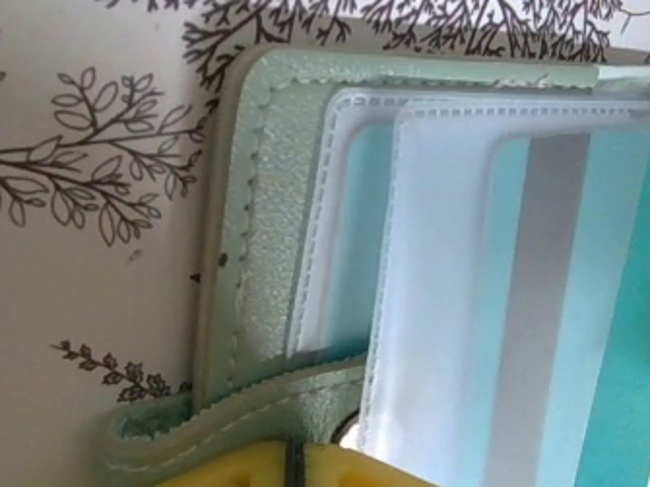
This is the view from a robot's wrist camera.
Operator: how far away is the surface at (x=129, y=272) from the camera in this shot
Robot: 3.2 inches
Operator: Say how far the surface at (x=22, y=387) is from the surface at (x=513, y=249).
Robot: 2.6 inches
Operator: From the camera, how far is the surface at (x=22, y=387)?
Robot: 3.0 inches
